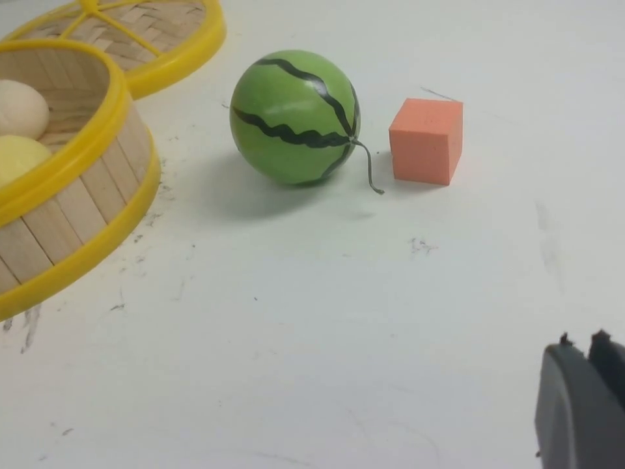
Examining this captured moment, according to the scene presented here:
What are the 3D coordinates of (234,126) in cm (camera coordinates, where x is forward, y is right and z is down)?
(34.6, -4.5, -6.2)

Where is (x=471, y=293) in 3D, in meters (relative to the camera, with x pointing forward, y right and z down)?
(0.289, 0.079, 0.029)

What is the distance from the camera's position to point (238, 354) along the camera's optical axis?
0.288m

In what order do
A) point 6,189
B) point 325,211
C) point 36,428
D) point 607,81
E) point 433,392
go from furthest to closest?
point 607,81
point 325,211
point 6,189
point 36,428
point 433,392

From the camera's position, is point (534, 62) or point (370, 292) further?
point (534, 62)

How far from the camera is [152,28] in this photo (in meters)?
0.536

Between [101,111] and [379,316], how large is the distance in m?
0.199

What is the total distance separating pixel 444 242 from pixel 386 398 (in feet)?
0.327

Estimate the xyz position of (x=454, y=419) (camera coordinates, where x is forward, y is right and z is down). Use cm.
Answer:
(24.2, 5.9, 7.7)

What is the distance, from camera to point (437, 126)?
0.333 meters

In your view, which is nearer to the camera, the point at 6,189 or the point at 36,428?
the point at 36,428

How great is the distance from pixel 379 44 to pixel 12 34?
0.348m

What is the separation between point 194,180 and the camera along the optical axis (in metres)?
0.402

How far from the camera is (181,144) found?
43.7 centimetres

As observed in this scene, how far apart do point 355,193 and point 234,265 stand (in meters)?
0.086

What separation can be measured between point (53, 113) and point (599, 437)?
444 millimetres

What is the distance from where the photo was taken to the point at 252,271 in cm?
32.8

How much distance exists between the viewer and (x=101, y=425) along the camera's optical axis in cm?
27.3

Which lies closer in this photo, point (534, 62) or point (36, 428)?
point (36, 428)

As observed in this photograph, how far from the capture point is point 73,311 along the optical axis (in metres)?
0.330

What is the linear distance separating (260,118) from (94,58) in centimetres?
15.9

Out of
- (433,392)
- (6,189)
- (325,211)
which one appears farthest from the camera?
(325,211)

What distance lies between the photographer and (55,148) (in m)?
0.408
